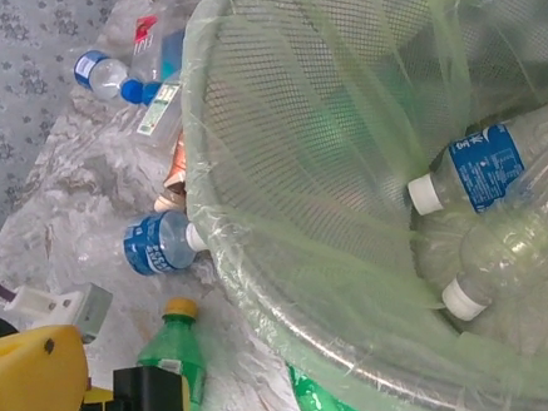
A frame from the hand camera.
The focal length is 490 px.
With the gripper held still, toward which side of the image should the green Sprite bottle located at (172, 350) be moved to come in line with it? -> right
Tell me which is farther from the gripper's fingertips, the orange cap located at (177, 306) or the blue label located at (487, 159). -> orange cap
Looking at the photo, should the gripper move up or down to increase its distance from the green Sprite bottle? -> up
